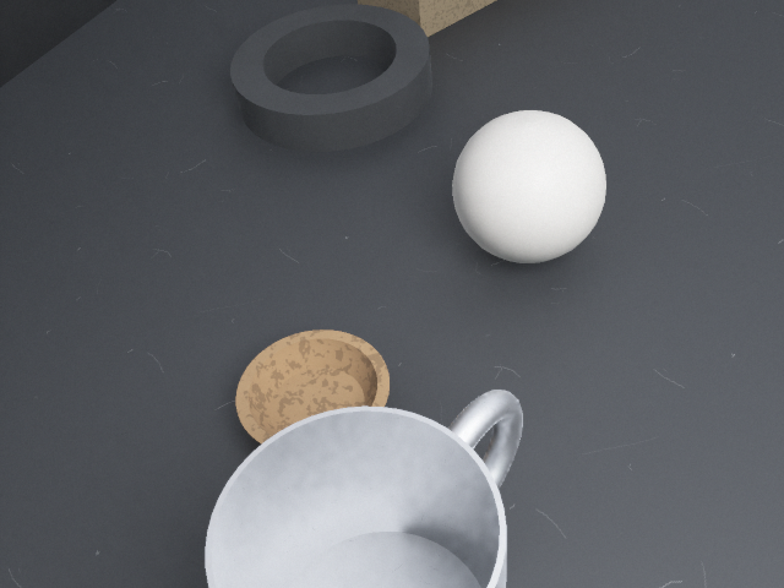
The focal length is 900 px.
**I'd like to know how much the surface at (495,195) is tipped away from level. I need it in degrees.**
61°

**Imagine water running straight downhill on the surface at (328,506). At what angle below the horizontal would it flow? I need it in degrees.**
86°

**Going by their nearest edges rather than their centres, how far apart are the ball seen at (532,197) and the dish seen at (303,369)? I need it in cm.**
7 cm

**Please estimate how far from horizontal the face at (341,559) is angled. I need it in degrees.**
0°

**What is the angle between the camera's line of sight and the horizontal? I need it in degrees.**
46°

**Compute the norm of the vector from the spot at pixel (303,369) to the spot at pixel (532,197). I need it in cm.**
12 cm

